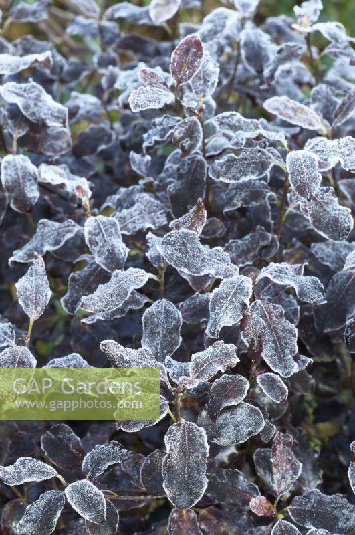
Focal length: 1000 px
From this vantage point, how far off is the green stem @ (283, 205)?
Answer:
About 498mm from the camera.
